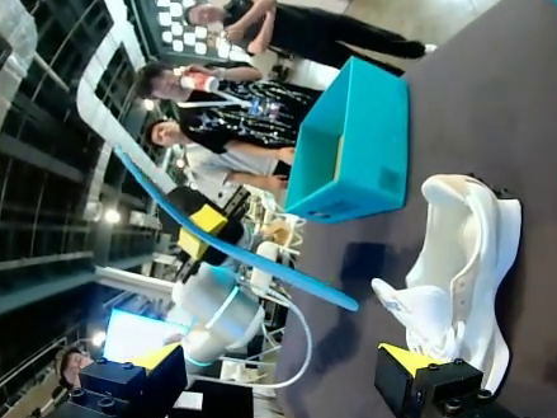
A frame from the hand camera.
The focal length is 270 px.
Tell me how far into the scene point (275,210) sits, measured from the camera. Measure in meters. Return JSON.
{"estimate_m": 2.78}
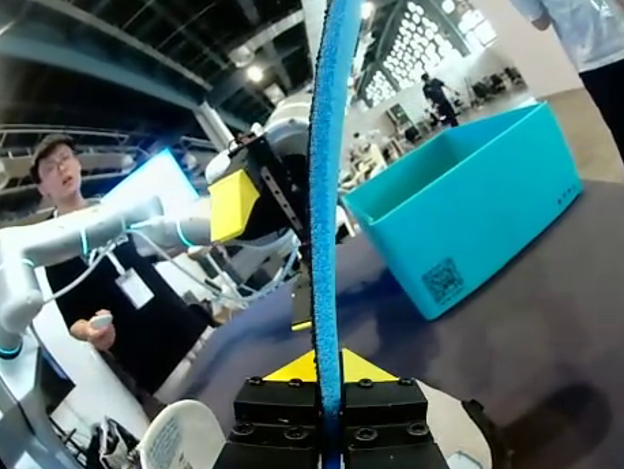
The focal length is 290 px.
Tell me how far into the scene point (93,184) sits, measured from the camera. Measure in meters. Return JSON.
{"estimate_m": 5.14}
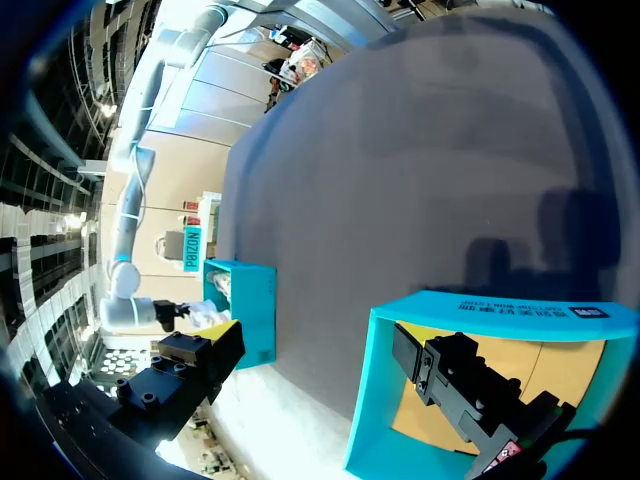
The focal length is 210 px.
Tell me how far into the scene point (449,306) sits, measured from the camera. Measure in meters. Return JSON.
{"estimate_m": 0.19}
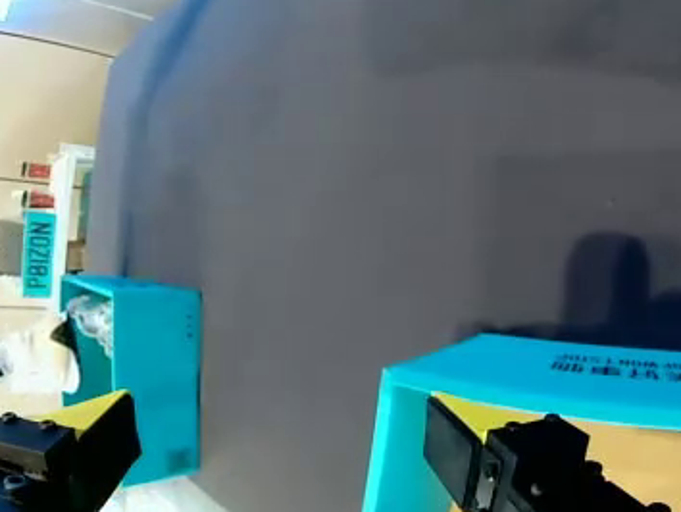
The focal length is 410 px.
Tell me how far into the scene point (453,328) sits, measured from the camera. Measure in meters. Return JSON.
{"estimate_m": 0.33}
